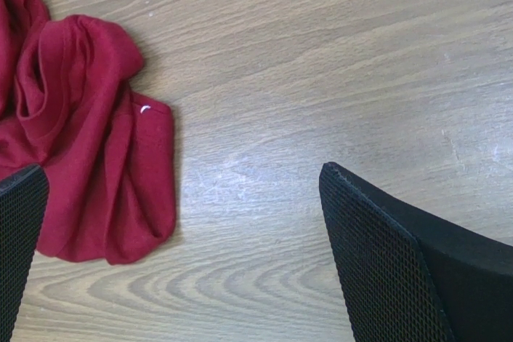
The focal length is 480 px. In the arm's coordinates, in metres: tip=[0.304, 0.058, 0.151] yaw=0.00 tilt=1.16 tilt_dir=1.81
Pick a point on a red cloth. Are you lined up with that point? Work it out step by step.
Red cloth: at (17, 99)
Where the gripper would land, going straight down: (310, 197)
Error right in the picture ≈ -0.214 m
Error up in the picture ≈ 0.080 m
Picture right, in the arm's axes = (cos(yaw), sin(yaw)) = (cos(0.00), sin(0.00)) = (1.000, 0.000)
Picture up, in the arm's axes = (-sin(yaw), cos(yaw)) = (0.000, 1.000)
Move = error right * picture right + error up * picture up = -0.214 * (1.000, 0.000) + 0.080 * (0.000, 1.000) = (-0.214, 0.080) m
Goal = tip + move = (0.304, 0.058) + (-0.214, 0.080) = (0.090, 0.138) m
Distance to move = sqrt((-0.214)^2 + 0.080^2) = 0.228 m
Lined up (within 0.02 m)? 0.228 >= 0.02, so no
